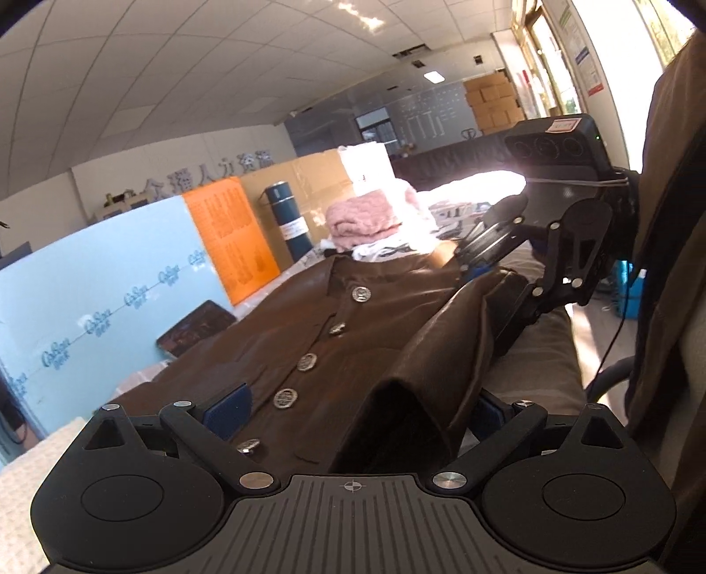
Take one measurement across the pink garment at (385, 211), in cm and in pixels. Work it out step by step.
Real size ≈ 18.3 cm
Edges: (327, 224), (421, 204)
Size in the image = √((421 − 327)² + (224 − 204)²) = 96 px
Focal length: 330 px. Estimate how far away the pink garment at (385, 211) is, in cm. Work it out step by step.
Depth = focal length × real size / size in the image = 330 × 18.3 / 96 = 62.9 cm
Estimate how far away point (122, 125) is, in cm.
254.8
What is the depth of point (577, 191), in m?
0.187
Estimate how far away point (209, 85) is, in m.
2.855
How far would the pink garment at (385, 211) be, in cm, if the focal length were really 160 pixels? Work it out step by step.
Depth = focal length × real size / size in the image = 160 × 18.3 / 96 = 30.5 cm
